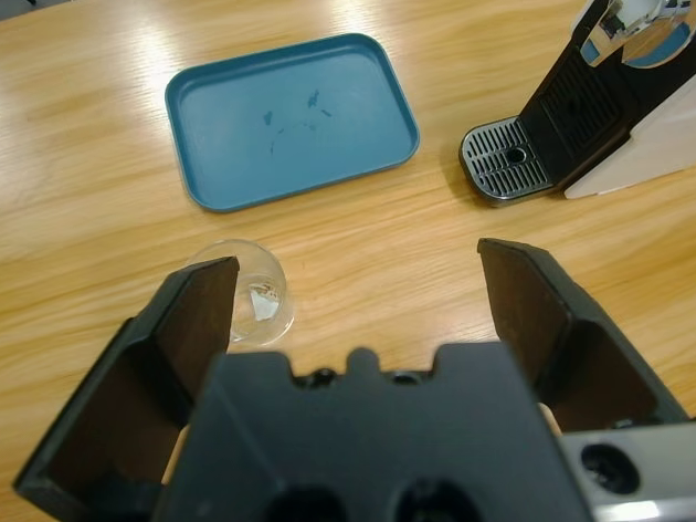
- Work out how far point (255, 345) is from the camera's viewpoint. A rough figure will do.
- approximately 29 centimeters
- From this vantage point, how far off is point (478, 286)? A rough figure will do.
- approximately 31 centimeters
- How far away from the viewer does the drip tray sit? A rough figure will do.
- approximately 33 centimeters
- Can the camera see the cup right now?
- yes
